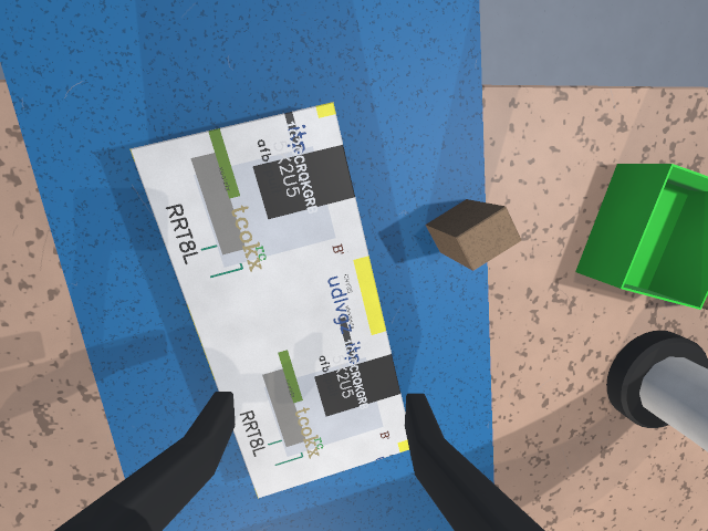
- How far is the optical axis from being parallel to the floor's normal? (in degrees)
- 16°
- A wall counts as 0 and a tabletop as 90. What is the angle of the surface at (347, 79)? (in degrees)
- 90°
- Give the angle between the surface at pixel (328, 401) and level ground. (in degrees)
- 0°
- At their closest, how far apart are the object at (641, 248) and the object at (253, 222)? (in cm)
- 17 centimetres
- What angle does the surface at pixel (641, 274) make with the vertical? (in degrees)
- 90°
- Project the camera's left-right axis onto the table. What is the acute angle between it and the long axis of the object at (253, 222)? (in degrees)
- 77°
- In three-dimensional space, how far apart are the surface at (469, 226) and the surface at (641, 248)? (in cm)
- 19 centimetres
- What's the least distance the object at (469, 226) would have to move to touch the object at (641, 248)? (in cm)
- 10 centimetres
